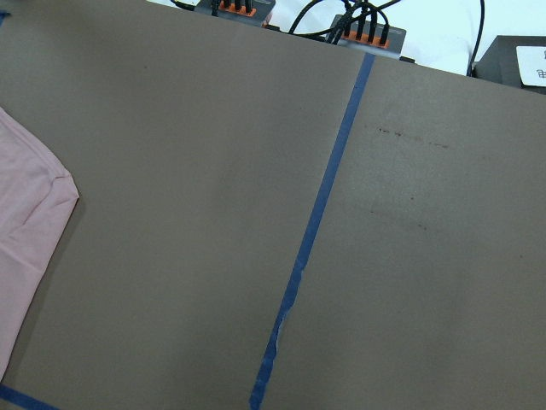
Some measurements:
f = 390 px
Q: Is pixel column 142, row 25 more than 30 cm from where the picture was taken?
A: Yes
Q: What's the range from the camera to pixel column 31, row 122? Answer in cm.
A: 39.7 cm
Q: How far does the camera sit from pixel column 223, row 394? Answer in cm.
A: 31.7 cm
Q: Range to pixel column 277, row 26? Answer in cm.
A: 50.5 cm
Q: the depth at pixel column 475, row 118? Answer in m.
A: 0.368 m
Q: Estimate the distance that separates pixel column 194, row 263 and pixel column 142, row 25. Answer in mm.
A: 264 mm
